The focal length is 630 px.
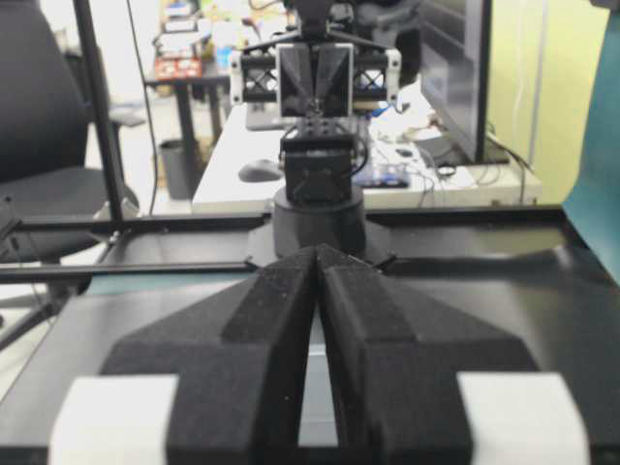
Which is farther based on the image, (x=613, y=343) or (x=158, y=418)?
(x=613, y=343)

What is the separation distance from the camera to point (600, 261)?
2.549 ft

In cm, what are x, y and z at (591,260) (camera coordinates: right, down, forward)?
(35.6, 2.3, 78.6)

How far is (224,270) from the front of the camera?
30.70 inches

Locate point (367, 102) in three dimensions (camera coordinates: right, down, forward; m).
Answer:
(0.057, -0.128, 0.580)

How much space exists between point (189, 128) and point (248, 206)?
1788mm

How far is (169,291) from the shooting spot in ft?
2.423

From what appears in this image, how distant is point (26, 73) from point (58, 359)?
116.2 centimetres

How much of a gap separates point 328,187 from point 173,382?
63.2cm

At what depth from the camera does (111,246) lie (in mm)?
863

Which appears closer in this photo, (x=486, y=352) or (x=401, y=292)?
(x=486, y=352)

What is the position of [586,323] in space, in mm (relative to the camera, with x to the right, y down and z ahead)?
(299, 87, 672)

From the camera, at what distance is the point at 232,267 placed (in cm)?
78.0

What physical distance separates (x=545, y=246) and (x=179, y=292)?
47.4 centimetres

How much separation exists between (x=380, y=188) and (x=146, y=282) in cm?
54.7

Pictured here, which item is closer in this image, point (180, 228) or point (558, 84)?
point (180, 228)

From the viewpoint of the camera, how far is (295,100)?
560mm

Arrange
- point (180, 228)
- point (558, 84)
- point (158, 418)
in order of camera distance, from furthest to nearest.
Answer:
1. point (558, 84)
2. point (180, 228)
3. point (158, 418)

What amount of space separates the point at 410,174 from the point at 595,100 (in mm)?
512

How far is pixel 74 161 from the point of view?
5.688 ft

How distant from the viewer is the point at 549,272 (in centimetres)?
76.5

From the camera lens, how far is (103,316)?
69.5 centimetres

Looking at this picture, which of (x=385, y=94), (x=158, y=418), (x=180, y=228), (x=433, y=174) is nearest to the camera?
(x=158, y=418)
